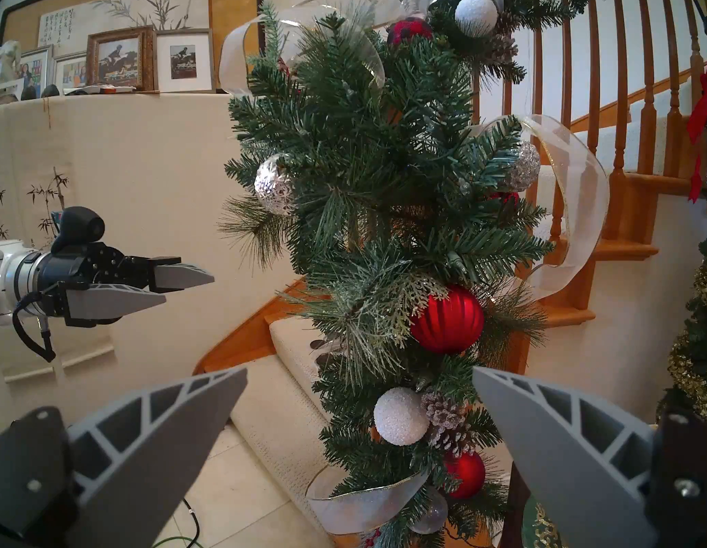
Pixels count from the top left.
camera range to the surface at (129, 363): 144.1 centimetres
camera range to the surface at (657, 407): 87.2 centimetres
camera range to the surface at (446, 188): 32.2 centimetres
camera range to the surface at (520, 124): 26.2 centimetres
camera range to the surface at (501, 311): 37.5 centimetres
